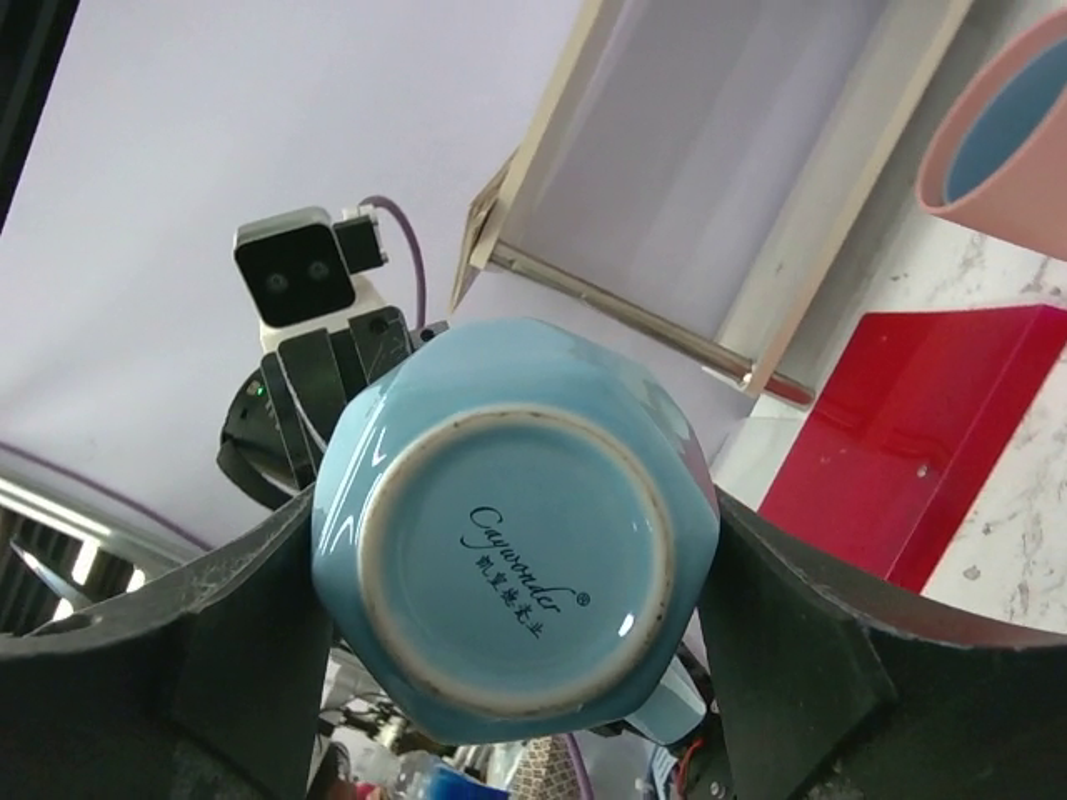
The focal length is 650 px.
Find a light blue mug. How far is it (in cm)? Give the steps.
Location: (517, 515)
Opposite edges: (314, 530), (717, 530)
Apparent size = 717 - 314 = 403 px
Real size ≈ 6.4 cm
Distance from the camera = focal length · real size / apparent size = 650 · 6.4 / 403 = 10.3 cm
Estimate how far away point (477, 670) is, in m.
0.10
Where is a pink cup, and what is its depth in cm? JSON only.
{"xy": [979, 154], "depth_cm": 30.3}
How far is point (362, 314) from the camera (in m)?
0.29
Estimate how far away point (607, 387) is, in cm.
10.0
